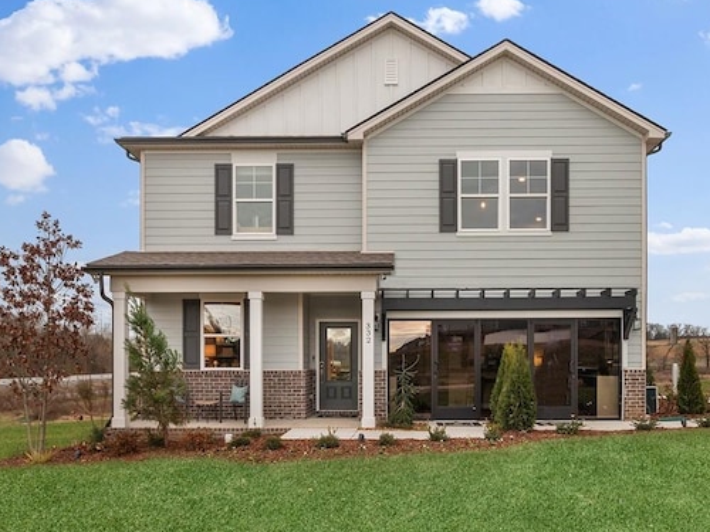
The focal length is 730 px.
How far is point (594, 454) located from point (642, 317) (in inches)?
205

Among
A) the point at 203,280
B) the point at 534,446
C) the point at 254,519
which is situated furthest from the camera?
the point at 203,280

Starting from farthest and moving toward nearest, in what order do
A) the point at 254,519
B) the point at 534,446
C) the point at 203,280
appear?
the point at 203,280 > the point at 534,446 > the point at 254,519

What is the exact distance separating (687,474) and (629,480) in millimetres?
864

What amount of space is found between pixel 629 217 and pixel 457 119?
4167 mm

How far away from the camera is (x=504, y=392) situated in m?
13.8

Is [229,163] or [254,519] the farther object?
[229,163]

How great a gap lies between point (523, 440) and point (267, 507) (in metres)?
5.12

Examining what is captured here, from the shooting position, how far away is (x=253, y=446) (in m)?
13.1

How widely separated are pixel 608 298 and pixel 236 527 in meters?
9.37

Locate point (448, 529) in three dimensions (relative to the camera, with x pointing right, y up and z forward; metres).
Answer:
(1.09, -3.07, 8.56)

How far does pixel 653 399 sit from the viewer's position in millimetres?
15878

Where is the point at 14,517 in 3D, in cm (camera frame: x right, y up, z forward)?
(-446, -330, 980)

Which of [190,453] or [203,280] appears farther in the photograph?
[203,280]

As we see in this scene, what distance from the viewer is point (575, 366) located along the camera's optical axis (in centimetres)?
1527

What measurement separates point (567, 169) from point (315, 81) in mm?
6612

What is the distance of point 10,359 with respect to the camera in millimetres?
13154

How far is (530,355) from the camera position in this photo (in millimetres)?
15329

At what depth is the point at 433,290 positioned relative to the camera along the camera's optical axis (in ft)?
50.3

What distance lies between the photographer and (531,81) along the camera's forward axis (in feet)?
50.7

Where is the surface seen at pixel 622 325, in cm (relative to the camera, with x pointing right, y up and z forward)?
(557, -124, 1513)

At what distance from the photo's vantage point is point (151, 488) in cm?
1052
